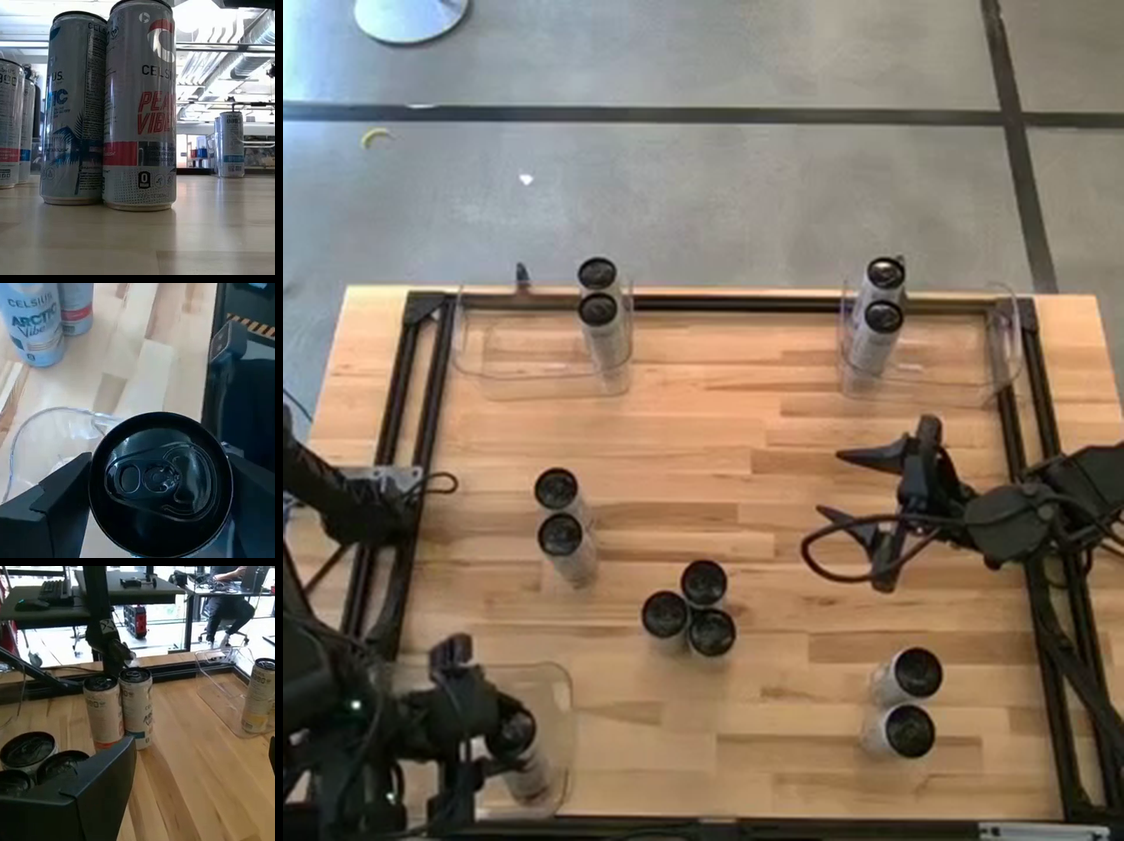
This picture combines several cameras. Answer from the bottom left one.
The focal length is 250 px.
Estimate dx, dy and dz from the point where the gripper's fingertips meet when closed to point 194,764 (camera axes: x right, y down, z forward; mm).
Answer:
(78, 97, 356)

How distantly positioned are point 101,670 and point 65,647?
2.44 meters

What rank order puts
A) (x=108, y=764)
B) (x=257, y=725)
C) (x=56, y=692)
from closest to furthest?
1. (x=108, y=764)
2. (x=257, y=725)
3. (x=56, y=692)

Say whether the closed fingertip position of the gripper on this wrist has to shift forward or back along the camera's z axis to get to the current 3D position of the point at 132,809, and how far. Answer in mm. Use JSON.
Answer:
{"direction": "forward", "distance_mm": 290}

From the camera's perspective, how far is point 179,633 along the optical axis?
3.46 m

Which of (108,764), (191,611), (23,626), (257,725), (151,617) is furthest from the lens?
(151,617)

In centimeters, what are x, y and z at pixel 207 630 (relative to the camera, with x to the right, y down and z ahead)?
(82.3, -86.1, 282.8)

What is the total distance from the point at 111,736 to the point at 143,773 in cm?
8.7

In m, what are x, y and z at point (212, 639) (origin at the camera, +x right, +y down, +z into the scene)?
(0.911, -0.774, 2.898)

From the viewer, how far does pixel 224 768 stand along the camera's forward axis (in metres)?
0.45

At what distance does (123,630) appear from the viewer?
3.63 metres

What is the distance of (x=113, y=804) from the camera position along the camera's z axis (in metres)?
0.08

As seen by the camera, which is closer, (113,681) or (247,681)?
(113,681)

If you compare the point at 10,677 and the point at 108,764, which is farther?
the point at 10,677

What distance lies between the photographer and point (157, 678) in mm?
721

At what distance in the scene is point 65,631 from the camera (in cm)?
349.5

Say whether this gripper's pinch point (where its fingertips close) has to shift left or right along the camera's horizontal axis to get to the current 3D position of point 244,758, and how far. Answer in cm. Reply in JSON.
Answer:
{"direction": "right", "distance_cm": 18.0}

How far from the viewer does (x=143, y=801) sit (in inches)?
15.95

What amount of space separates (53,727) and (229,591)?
7.707 feet

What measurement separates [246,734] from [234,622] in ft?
8.61

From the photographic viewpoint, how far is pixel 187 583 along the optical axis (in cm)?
244.0

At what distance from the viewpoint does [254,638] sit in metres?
3.28

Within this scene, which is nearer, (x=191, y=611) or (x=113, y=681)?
(x=113, y=681)

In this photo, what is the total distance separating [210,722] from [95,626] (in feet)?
1.15

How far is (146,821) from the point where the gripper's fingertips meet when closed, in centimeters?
31.5

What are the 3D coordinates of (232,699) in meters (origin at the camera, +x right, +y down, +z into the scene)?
(0.254, -0.011, 0.632)

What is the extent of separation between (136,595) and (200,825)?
3.247 ft
